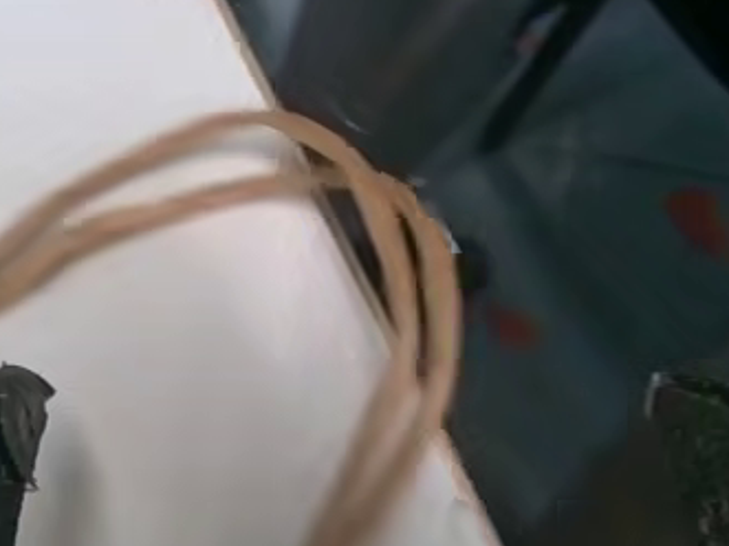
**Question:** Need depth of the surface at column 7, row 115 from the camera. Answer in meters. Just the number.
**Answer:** 0.146

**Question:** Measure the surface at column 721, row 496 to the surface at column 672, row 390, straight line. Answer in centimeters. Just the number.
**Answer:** 1.4

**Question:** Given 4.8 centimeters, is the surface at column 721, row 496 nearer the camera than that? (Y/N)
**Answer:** N

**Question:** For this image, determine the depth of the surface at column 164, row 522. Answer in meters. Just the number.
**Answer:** 0.119

